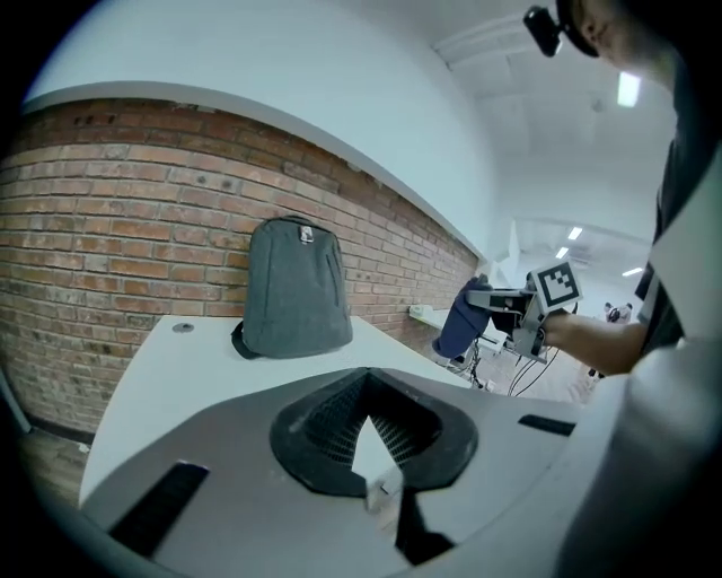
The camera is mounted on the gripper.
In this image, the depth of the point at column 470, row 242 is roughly 129.1 centimetres.
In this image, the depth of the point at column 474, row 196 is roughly 118.3 centimetres.
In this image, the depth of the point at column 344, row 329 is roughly 46.4 centimetres.
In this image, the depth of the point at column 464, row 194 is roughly 105.3 centimetres.
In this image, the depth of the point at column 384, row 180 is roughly 68.1 centimetres.
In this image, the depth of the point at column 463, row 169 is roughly 98.3 centimetres.
